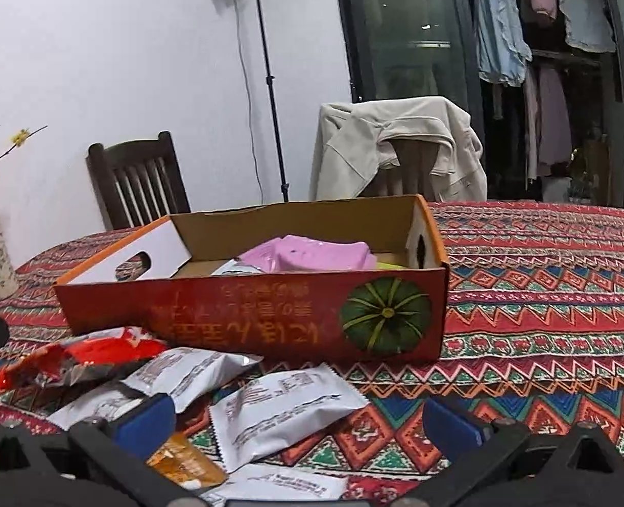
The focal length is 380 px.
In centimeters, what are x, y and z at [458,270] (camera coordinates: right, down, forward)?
(15.6, 1.5, 38.6)

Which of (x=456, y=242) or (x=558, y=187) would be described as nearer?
(x=456, y=242)

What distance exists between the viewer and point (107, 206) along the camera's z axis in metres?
0.932

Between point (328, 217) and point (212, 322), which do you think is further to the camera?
point (328, 217)

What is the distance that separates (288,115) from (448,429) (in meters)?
1.910

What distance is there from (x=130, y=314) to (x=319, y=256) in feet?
0.514

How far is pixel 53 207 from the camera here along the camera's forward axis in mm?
771

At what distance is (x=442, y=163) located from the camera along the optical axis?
112.9 centimetres

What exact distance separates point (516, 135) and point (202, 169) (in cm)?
261.7

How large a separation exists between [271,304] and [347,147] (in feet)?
3.376

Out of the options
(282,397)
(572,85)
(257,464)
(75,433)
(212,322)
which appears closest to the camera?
(75,433)

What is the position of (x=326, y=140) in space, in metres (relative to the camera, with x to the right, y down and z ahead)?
(0.047, -0.375, 1.222)

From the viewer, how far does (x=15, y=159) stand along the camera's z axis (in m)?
0.651

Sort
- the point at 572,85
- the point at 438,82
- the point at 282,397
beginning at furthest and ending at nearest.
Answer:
the point at 572,85
the point at 438,82
the point at 282,397

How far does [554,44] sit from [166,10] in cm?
280.3

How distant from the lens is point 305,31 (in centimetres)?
172.4

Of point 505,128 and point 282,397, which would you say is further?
point 505,128

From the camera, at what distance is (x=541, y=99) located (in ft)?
8.447

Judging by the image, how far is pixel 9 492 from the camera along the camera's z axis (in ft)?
0.132

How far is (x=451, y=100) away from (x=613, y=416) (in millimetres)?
2060

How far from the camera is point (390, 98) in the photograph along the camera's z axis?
1.960m

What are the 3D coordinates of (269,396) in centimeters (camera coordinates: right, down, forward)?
(-2.5, 8.3, 20.8)

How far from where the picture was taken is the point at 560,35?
2.105 metres
